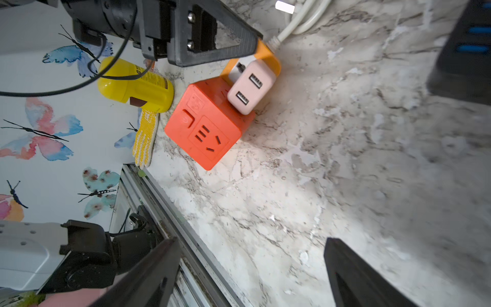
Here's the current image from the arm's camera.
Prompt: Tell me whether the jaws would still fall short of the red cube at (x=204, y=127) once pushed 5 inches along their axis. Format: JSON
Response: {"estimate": false}

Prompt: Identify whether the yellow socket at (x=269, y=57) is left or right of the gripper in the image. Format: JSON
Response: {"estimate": "right"}

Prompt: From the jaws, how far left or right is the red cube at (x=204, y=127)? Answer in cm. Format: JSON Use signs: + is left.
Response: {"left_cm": 4.0}

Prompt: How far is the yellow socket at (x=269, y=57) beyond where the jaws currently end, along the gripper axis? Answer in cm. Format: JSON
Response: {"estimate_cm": 13.4}

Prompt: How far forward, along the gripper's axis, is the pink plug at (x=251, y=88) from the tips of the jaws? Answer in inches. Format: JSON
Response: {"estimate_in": 3.7}

